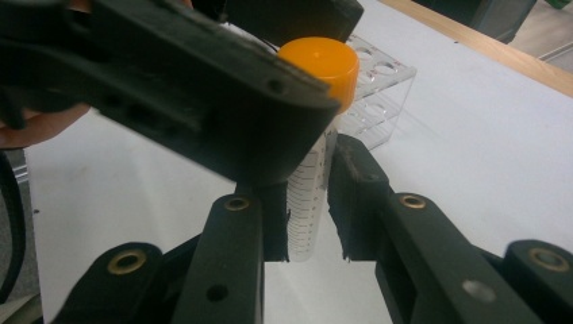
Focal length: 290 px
Guess how far the surface at [61, 165] is from the lens. No need to be exact. Answer in a sentence.
Measured from the camera, the surface at [61, 165] is 9 in away.
Tell me: the surface at [529, 204] or the surface at [316, 51], which is nearer the camera? Answer in a sentence.
Of the surface at [529, 204] and the surface at [316, 51], the lower depth value goes to the surface at [316, 51].
How much is the distance from the surface at [61, 165] to the surface at [316, 51]? No need to be exact. Answer in a sentence.
A string stretched from the surface at [61, 165] to the surface at [316, 51] would measure 10 in.
The surface at [357, 267] closer than 10 in to the lens?
yes
What is the depth value of the surface at [412, 174]? No need to be exact. Answer in a sentence.
The distance between the camera and the surface at [412, 174] comes out to 10 in.
Less than 15 in between the lens and the surface at [79, 169]?
yes
Between the surface at [529, 204] and the surface at [357, 267], what's the distance? No need to be exact. Answer in a sentence.
A straight line from the surface at [529, 204] to the surface at [357, 267] would be 6 in long.
Estimate the distance that separates the surface at [412, 174] and the surface at [326, 61]. No need to be exact. Answer in a sentence.
As the crow flies, the surface at [412, 174] to the surface at [326, 61] is 8 in.
